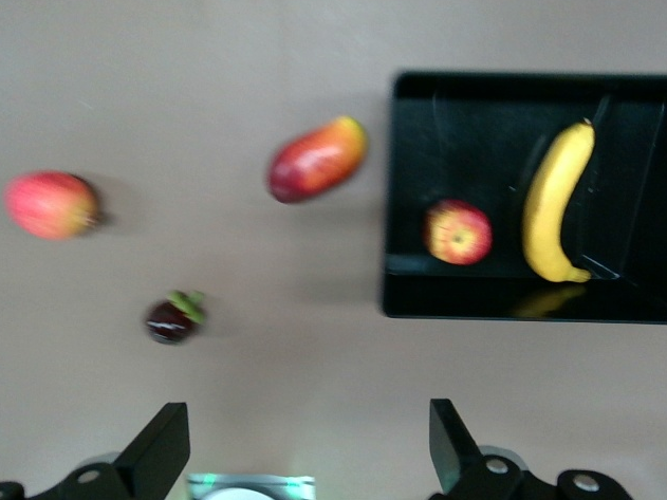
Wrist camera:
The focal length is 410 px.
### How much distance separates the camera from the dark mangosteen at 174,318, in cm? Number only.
50.0

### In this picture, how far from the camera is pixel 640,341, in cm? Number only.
53.5

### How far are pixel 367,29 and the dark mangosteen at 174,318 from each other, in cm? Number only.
39.8

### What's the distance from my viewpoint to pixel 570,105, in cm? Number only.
44.7

